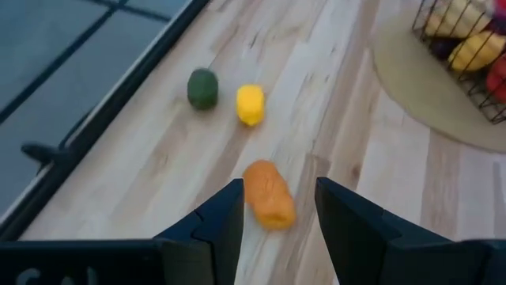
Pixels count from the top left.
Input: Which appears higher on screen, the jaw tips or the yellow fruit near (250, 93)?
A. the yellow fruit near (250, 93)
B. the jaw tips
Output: A
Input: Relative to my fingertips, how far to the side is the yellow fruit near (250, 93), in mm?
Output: Left: 20 mm.
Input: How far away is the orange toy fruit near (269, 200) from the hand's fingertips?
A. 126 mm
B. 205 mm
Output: B
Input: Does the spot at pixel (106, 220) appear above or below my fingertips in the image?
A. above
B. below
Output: B
